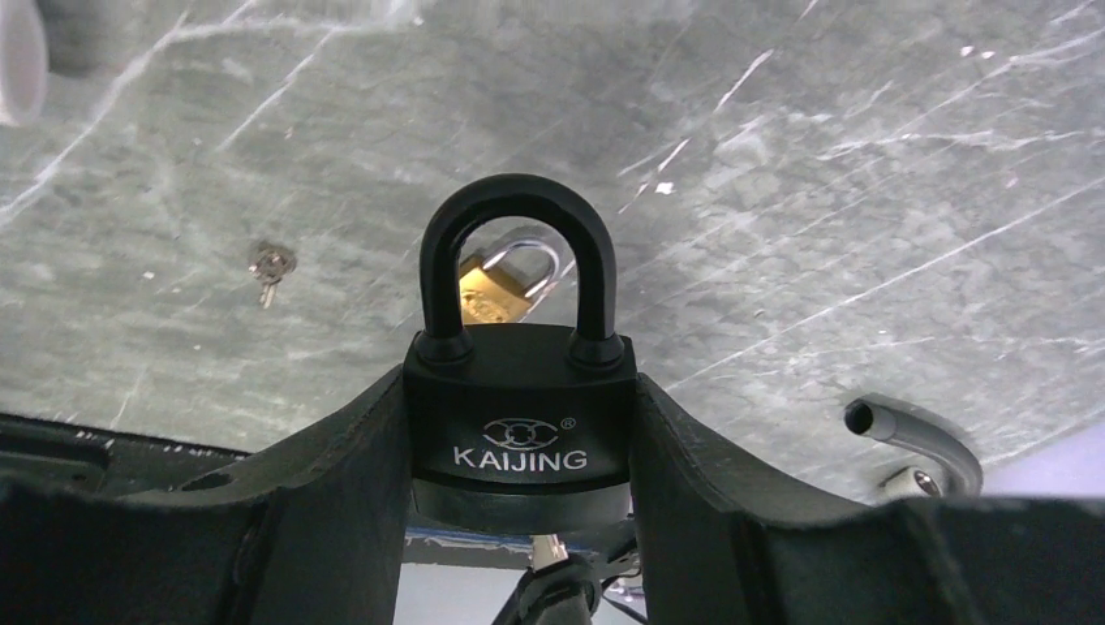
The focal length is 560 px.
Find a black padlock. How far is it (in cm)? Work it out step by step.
Pixel: (516, 387)
Opposite edges: (519, 175), (519, 533)
Span in the image = 533 − 175 = 358 px
True span ≈ 8.4 cm
Depth = focal length × true span ÷ span in the image = 560 × 8.4 ÷ 358 = 13.1 cm
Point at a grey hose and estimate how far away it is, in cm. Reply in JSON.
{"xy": [876, 422], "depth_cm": 39.3}
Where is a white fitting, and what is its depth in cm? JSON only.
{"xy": [29, 46], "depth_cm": 14.8}
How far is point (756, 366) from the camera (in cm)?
34.7
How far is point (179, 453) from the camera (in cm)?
30.6
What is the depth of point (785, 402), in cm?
38.7
